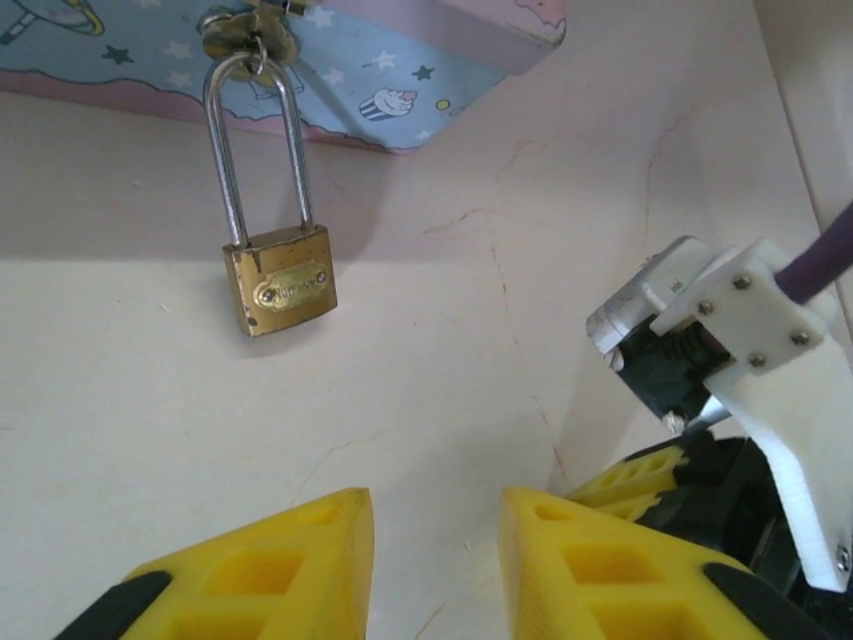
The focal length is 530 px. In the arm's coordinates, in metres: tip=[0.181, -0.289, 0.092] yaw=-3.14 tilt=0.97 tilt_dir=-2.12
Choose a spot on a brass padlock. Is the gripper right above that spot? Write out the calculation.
Brass padlock: pixel (280, 270)
Spot straight below the gripper: (279, 502)
Gap right in the picture ~ -0.014 m
Gap up in the picture ~ 0.061 m
Picture right, in the arm's axes = (cos(yaw), sin(yaw)) = (cos(-3.14), sin(-3.14)) = (-1.000, -0.002)
Picture up, in the arm's axes = (-sin(yaw), cos(yaw)) = (0.002, -1.000)
Move = gap right * picture right + gap up * picture up = -0.014 * (-1.000, -0.002) + 0.061 * (0.002, -1.000) = (0.014, -0.061) m
New position = tip + move = (0.181, -0.289) + (0.014, -0.061) = (0.195, -0.350) m
Length of the move = sqrt(0.014**2 + (-0.061)**2) = 0.063 m
Lined up (within 0.02 m)? 0.063 >= 0.02, so no
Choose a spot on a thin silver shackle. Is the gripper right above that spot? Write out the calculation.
Thin silver shackle: pixel (241, 59)
Spot straight below the gripper: (279, 502)
Gap right in the picture ~ -0.037 m
Gap up in the picture ~ 0.102 m
Picture right, in the arm's axes = (cos(yaw), sin(yaw)) = (cos(-3.14), sin(-3.14)) = (-1.000, -0.002)
Picture up, in the arm's axes = (-sin(yaw), cos(yaw)) = (0.002, -1.000)
Move = gap right * picture right + gap up * picture up = -0.037 * (-1.000, -0.002) + 0.102 * (0.002, -1.000) = (0.037, -0.102) m
New position = tip + move = (0.181, -0.289) + (0.037, -0.102) = (0.218, -0.391) m
Length of the move = sqrt(0.037**2 + (-0.102)**2) = 0.109 m
Lined up (within 0.02 m)? 0.109 >= 0.02, so no
